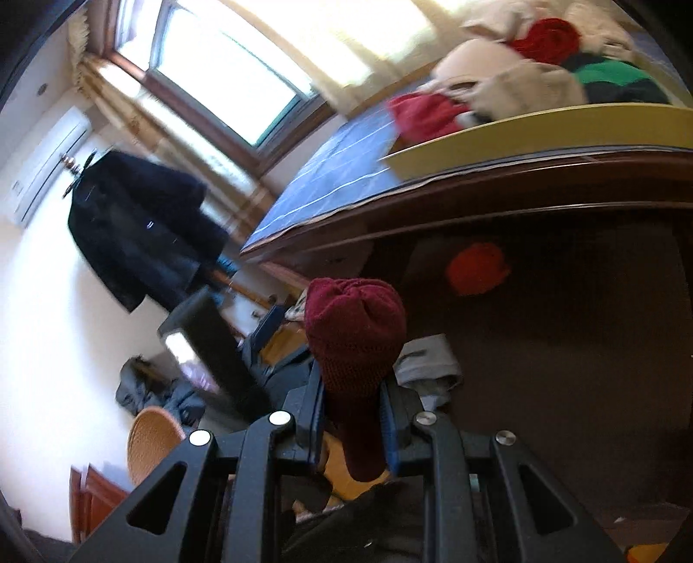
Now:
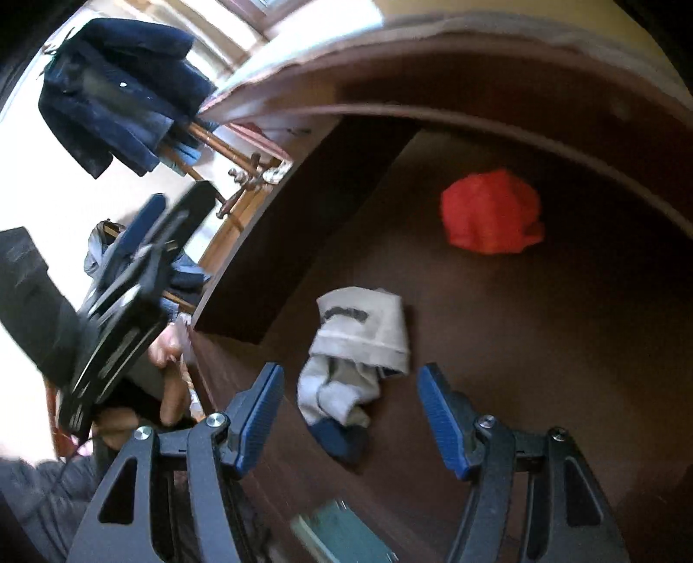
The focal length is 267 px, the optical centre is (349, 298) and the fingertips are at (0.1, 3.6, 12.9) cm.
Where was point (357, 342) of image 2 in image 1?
[425, 367]
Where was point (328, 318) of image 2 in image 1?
[401, 362]
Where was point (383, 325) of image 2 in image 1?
[438, 352]
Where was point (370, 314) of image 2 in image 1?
[427, 349]
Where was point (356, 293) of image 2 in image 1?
[415, 342]
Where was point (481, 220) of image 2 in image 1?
[473, 274]
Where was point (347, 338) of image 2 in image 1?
[418, 366]
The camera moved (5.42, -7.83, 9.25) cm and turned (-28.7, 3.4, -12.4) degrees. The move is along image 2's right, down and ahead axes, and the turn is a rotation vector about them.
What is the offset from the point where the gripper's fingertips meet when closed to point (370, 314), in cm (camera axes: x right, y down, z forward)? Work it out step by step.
Same point in image 1: (427, 349)
Lens distortion: small
With the camera's turn undone = (427, 349) rotated by (28.7, -3.4, 12.4) degrees = (413, 228)
Shift in y = 228 - 314 = -86 px
Pixels from centre = 228 - 298 = -70 px
Depth = (focal length * move down - pixels from centre * move ahead) / shift = (267 * (-7.83) - (-70) * 9.25) / (-86) = (-2090.61 - (-647.5)) / (-86) = -1443.11 / (-86) = 16.8 cm
Right of the camera = (x - centre x) * depth / focal length = (370 - 349) * 16.8 / 267 = 1.3 cm
Down from the camera = (y - centre y) * depth / focal length = (314 - 298) * 16.8 / 267 = 1.0 cm
From the fingertips = (right, down, depth) - fingertips = (1.3, 1.0, 16.8) - (0.1, 3.6, 12.9) = (1.2, -2.6, 3.9) cm
Would closing now pinch that exact spot? no
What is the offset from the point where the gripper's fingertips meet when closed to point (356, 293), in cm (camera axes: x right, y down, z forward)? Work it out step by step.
Same point in image 1: (415, 342)
Lens distortion: small
With the camera's turn undone = (415, 342) rotated by (28.7, -3.4, 12.4) degrees = (404, 218)
Shift in y = 218 - 293 = -75 px
Pixels from centre = 218 - 298 = -80 px
Depth = (focal length * move down - pixels from centre * move ahead) / shift = (267 * (-7.83) - (-80) * 9.25) / (-75) = (-2090.61 - (-740)) / (-75) = -1350.61 / (-75) = 18.0 cm
Right of the camera = (x - centre x) * depth / focal length = (356 - 349) * 18.0 / 267 = 0.5 cm
Down from the camera = (y - centre y) * depth / focal length = (293 - 298) * 18.0 / 267 = -0.3 cm
From the fingertips = (right, down, depth) - fingertips = (0.5, -0.3, 18.0) - (0.1, 3.6, 12.9) = (0.4, -3.9, 5.1) cm
Would closing now pinch that exact spot? no
